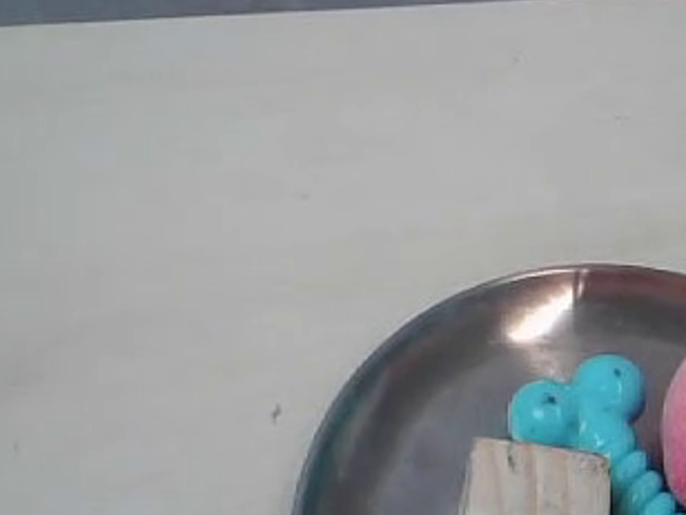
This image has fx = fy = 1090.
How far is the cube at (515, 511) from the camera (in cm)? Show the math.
Physical size ≈ 5.1 cm
Edges: (460, 511), (609, 513)
Apparent size = √((609 − 460)² + (513 − 511)²) = 149 px
Depth = focal length × physical size / apparent size = 1090 × 5.1 / 149 = 37.3 cm
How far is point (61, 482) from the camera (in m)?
0.41
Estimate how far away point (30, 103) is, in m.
0.51
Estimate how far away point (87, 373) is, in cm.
43.4
